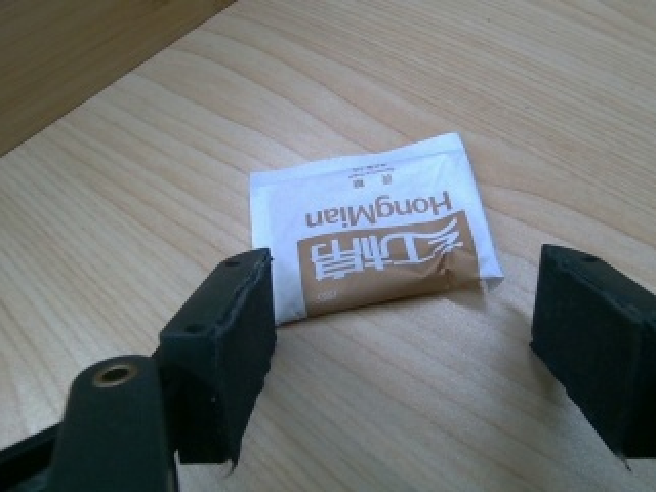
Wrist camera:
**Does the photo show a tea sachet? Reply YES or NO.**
YES

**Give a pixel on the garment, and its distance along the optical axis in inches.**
not in this picture

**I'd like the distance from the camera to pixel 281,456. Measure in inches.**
roughly 3.7 inches

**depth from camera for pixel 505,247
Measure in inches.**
roughly 4.5 inches

